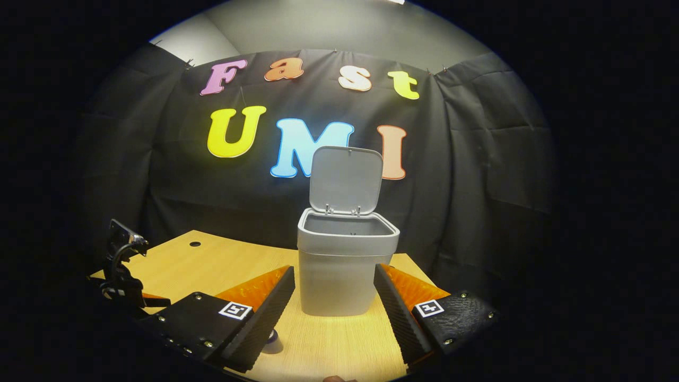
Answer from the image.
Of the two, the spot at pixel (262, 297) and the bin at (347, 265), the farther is the bin at (347, 265).
